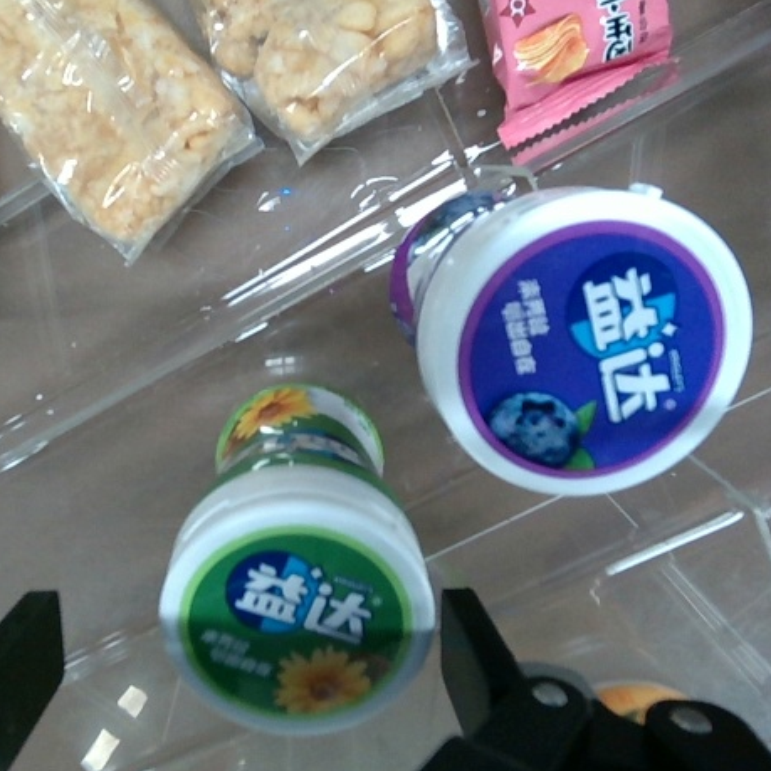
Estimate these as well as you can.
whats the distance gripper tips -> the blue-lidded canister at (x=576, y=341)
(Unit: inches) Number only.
3.7
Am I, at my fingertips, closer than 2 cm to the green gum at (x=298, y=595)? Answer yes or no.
No
